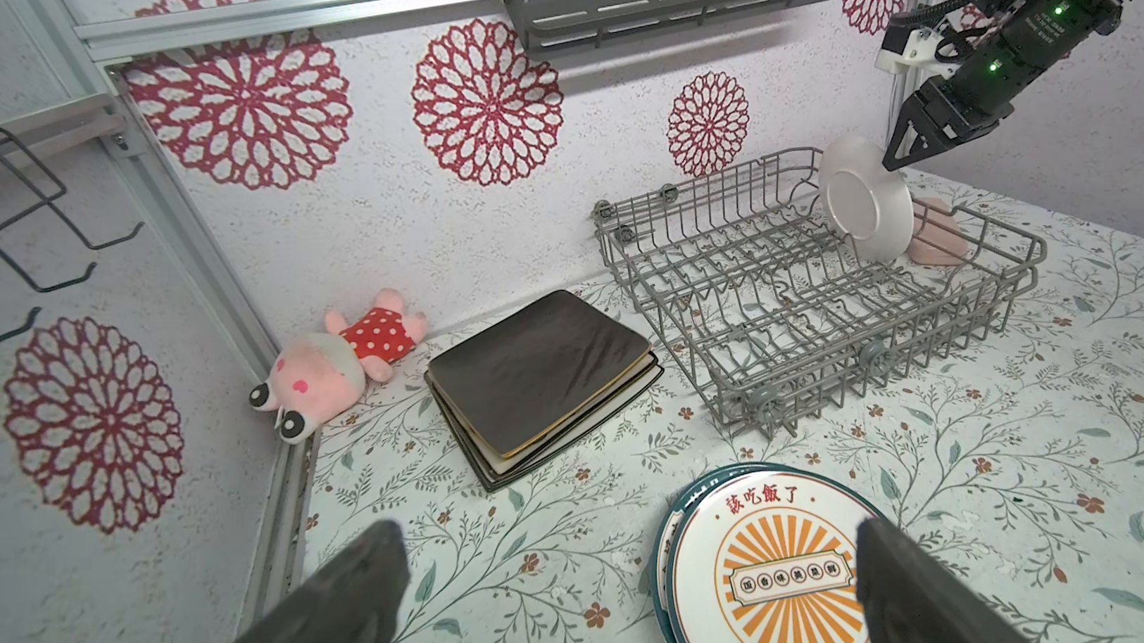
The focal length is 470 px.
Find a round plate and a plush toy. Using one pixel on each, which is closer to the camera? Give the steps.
Round plate: pixel (767, 612), depth ≈ 34.2 cm
Plush toy: pixel (326, 363), depth ≈ 57.7 cm
Compare the depths: 34.2 < 57.7
Closer: round plate
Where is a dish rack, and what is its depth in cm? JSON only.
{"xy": [786, 325], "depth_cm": 62.4}
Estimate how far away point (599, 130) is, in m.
0.75
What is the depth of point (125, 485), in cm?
38.4
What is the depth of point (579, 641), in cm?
36.3
